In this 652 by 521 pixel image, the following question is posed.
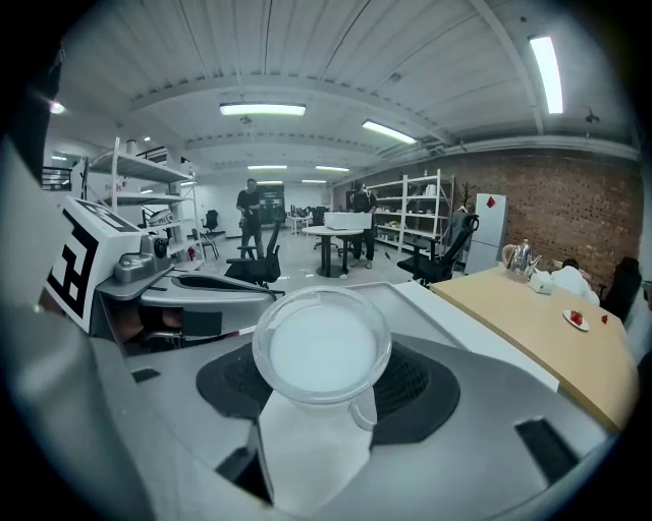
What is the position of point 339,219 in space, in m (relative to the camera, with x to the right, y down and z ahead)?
(0.213, -0.542, 2.217)

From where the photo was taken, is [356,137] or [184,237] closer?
[184,237]

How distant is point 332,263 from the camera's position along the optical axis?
3079 mm

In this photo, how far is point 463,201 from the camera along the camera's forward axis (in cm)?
255.4

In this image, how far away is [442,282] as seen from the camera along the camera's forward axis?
23.58 inches

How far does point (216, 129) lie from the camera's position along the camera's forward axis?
221.2 cm

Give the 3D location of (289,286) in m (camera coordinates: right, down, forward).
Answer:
(-0.514, 0.441, 2.177)

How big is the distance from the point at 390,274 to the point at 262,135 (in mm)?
4069

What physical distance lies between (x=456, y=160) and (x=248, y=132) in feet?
15.272

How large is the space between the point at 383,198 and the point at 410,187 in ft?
2.762

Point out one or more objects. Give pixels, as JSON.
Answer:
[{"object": "handle", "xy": [363, 412]}, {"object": "small clear cup", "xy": [321, 351]}]

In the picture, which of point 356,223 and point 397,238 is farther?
point 397,238

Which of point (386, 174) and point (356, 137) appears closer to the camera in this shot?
point (356, 137)

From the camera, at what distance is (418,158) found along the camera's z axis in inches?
130.52

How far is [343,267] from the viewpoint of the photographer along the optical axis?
8.633 feet

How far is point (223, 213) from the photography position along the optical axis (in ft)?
18.268

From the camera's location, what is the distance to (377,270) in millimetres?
2743

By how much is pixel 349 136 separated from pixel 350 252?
9.368 feet
